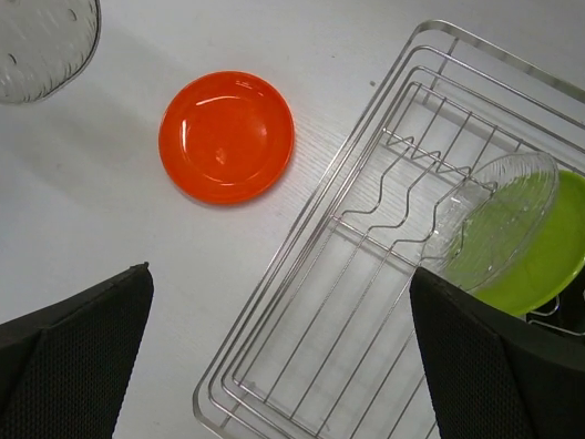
ok so pixel (421, 324) and pixel (349, 381), which one is further away from the camera in this shot
Options: pixel (421, 324) | pixel (349, 381)
Answer: pixel (349, 381)
How far from the camera would you say pixel (254, 52) is?
Options: 50.8 centimeters | 34.7 centimeters | 23.7 centimeters | 74.5 centimeters
Answer: 50.8 centimeters
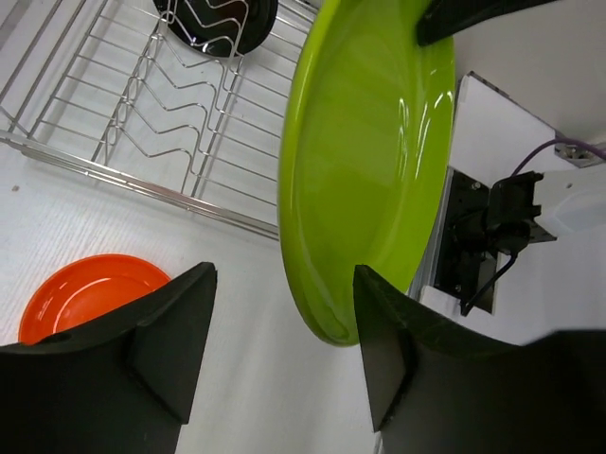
ok so pixel (381, 200) and pixel (282, 181), which one is further away from the camera in this shot
Options: pixel (282, 181) | pixel (381, 200)
Answer: pixel (381, 200)
How far from the camera would you say pixel (239, 151) is?
Options: 127.3 centimeters | 77.6 centimeters | 28.9 centimeters | 47.4 centimeters
Answer: 47.4 centimeters
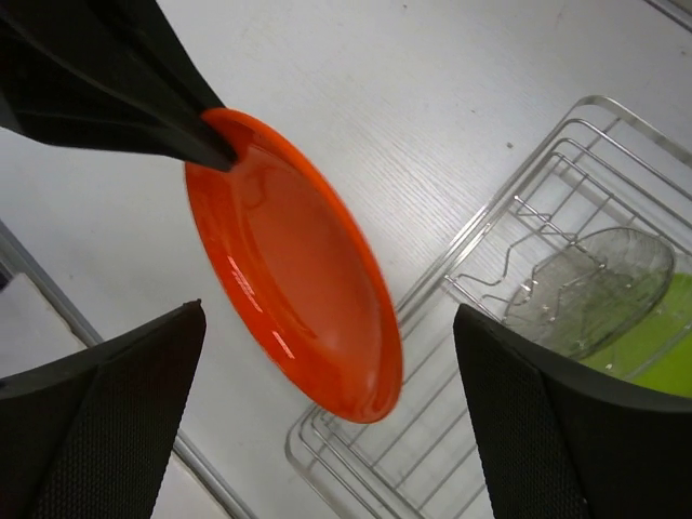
ok so pixel (252, 182) and pixel (462, 249), which one is further away from the camera in this shot
Options: pixel (462, 249) | pixel (252, 182)
Answer: pixel (462, 249)
How far from the camera would you say pixel (430, 307) is?
Options: 9.9 centimeters | 95.6 centimeters | 21.1 centimeters | 44.9 centimeters
Answer: 44.9 centimeters
